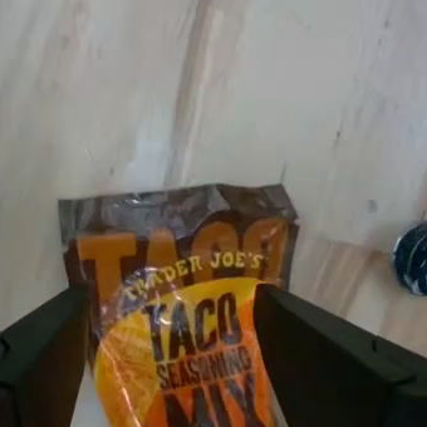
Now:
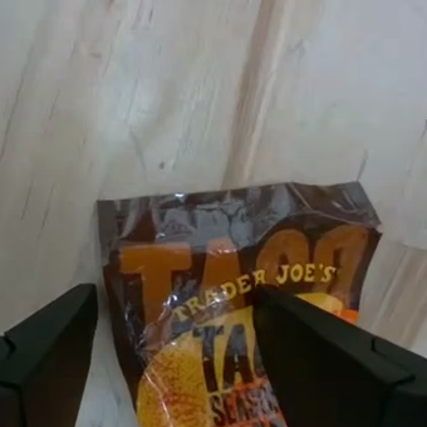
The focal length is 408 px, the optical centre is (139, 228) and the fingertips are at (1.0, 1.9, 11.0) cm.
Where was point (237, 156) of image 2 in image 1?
[175, 163]
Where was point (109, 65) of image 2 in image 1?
[66, 92]
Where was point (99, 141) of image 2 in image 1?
[60, 152]
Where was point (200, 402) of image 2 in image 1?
[147, 369]
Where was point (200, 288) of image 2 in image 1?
[144, 271]
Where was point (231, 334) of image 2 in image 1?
[174, 312]
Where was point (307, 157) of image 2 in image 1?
[235, 164]
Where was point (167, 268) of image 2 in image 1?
[116, 254]
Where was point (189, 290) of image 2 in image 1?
[135, 273]
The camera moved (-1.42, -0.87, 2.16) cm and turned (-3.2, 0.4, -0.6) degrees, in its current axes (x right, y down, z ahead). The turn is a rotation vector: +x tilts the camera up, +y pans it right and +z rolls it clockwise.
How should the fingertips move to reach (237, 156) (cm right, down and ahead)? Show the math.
Same point in image 1: (175, 163)
Lens distortion: small
Without the rotation = (175, 163) rotated by (3.2, -0.4, 0.6) degrees = (173, 140)
Disparity in x = 173 − 237 = -64 px
Pixels from centre = 173 − 139 = 34 px
Depth = (focal length × move right − pixels from centre × move ahead) ÷ disparity = (408 × (-1.42) − 34 × 2.16) ÷ (-64) = (-579.36 − 73.44) ÷ (-64) = -652.8 ÷ (-64) = 10.2 cm
Right of the camera = (x − centre x) × depth ÷ focal length = (237 − 139) × 10.2 ÷ 408 = 2.4 cm
Down from the camera = (y − centre y) × depth ÷ focal length = (156 − 228) × 10.2 ÷ 408 = -1.8 cm
Offset = (right, down, depth) − fingertips = (2.4, -1.8, 10.2) − (1.0, 1.9, 11.0) = (1.4, -3.7, -0.8) cm
Between the fingers? no
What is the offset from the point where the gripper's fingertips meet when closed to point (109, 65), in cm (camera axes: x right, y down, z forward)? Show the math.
Same point in image 1: (66, 92)
Lens distortion: small
Without the rotation = (66, 92) rotated by (3.2, -0.4, 0.6) degrees = (63, 65)
Disparity in x = 63 − 109 = -46 px
Pixels from centre = 63 − 139 = -76 px
Depth = (focal length × move right − pixels from centre × move ahead) ÷ disparity = (408 × (-1.42) − (-76) × 2.16) ÷ (-46) = (-579.36 − (-164.16)) ÷ (-46) = -415.2 ÷ (-46) = 9.0 cm
Right of the camera = (x − centre x) × depth ÷ focal length = (109 − 139) × 9.0 ÷ 408 = -0.7 cm
Down from the camera = (y − centre y) × depth ÷ focal length = (65 − 228) × 9.0 ÷ 408 = -3.6 cm
Offset = (right, down, depth) − fingertips = (-0.7, -3.6, 9.0) − (1.0, 1.9, 11.0) = (-1.7, -5.5, -2.0) cm
Between the fingers? no
